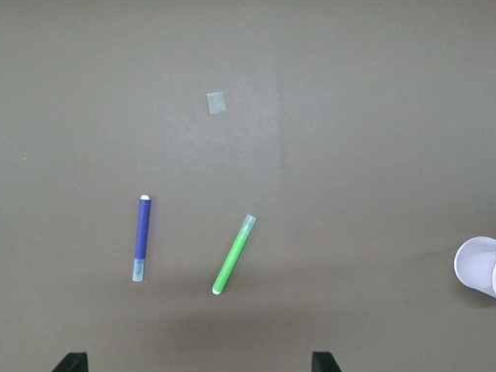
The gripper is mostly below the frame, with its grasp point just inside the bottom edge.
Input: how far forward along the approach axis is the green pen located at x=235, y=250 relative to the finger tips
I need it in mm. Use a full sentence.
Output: Looking down the gripper's axis, the fingertips are behind the green pen located at x=235, y=250 by 408 millimetres.
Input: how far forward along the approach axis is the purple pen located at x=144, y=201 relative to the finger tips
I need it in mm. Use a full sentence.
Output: Looking down the gripper's axis, the fingertips are behind the purple pen located at x=144, y=201 by 407 millimetres.
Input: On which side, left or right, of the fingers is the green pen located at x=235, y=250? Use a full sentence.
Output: Horizontally, the green pen located at x=235, y=250 is offset from the gripper to the right.
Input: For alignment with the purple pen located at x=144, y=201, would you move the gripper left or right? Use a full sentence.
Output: With the gripper as reference, the purple pen located at x=144, y=201 sits to the left.
